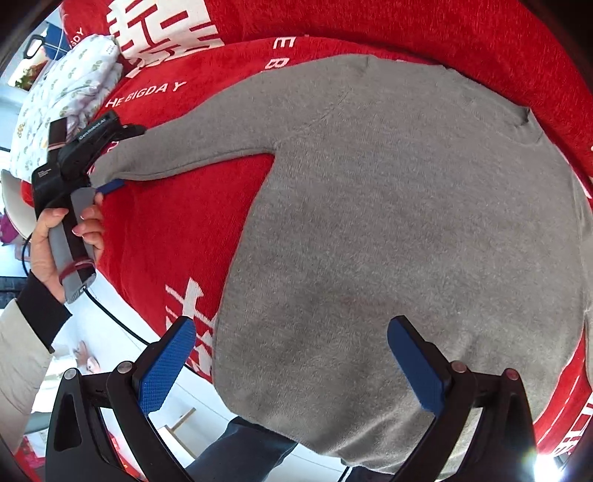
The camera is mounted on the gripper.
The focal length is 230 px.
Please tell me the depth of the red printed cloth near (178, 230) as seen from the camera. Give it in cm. 20.9
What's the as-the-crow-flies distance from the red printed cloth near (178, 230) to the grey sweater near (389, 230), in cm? 19.1
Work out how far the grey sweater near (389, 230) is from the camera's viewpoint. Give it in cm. 14.3
